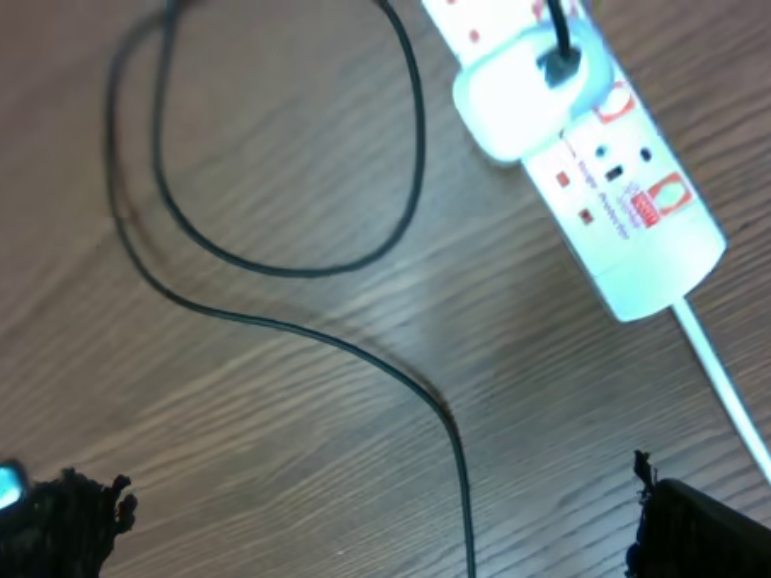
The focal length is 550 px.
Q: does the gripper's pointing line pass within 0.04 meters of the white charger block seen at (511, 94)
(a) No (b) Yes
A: (a) No
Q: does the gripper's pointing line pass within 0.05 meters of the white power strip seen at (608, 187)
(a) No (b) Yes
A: (a) No
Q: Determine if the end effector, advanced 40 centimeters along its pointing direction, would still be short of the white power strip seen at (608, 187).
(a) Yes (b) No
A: (b) No
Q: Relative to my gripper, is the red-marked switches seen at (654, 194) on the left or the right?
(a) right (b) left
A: (a) right
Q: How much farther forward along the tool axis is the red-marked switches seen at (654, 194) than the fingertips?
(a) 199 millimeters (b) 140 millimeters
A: (a) 199 millimeters
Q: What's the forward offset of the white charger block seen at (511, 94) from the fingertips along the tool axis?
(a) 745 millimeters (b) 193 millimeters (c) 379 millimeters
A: (b) 193 millimeters
